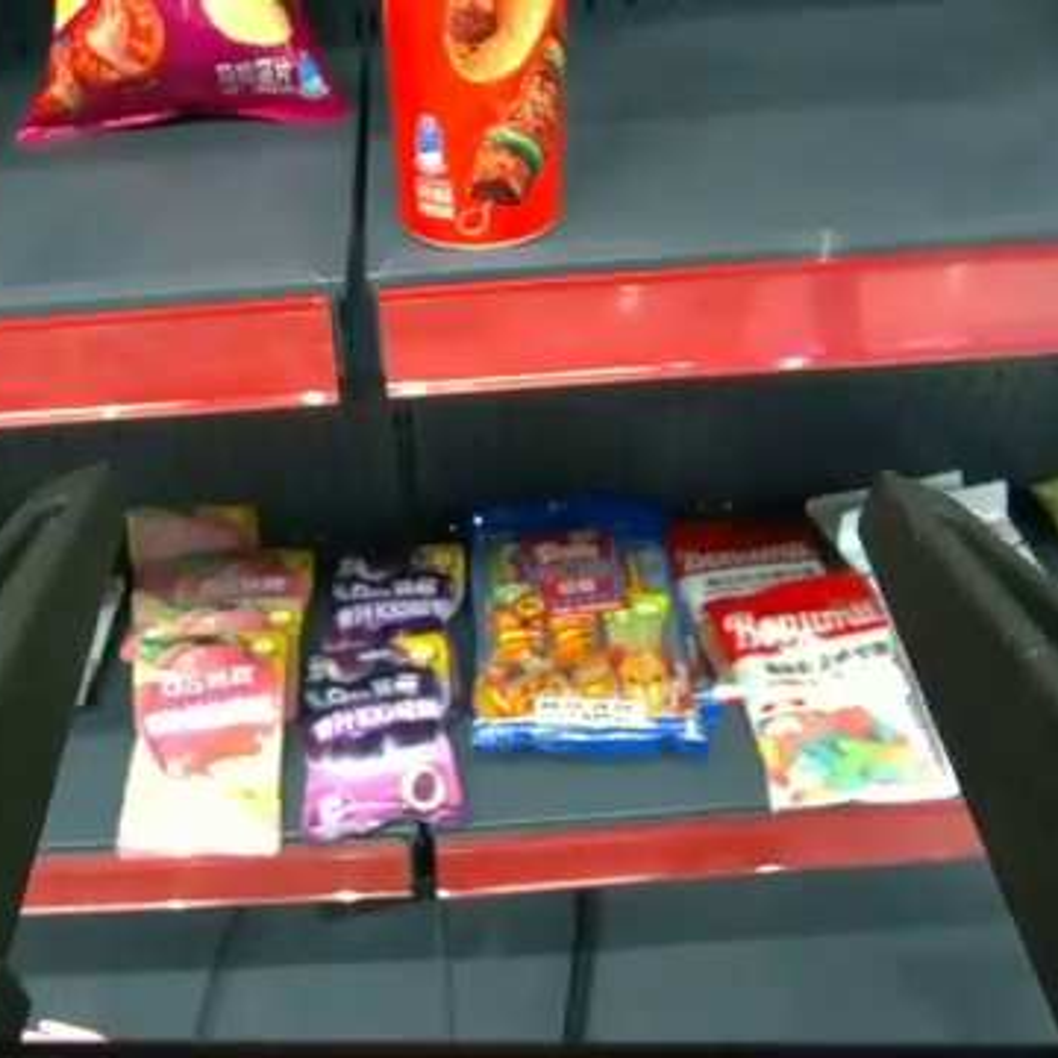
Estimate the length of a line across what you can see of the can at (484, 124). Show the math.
Physical size ≈ 6.2 cm
Endpoints: (392, 124), (562, 124)
Size in the image = 562 - 392 = 170 px
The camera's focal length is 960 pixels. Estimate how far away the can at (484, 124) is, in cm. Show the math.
Distance = focal length · physical size / size in the image = 960 · 6.2 / 170 = 35.0 cm
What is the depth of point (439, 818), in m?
0.63
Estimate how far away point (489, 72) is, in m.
0.33
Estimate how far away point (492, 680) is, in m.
0.68
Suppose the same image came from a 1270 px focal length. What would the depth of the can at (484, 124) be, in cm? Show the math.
Distance = focal length · physical size / size in the image = 1270 · 6.2 / 170 = 46.3 cm
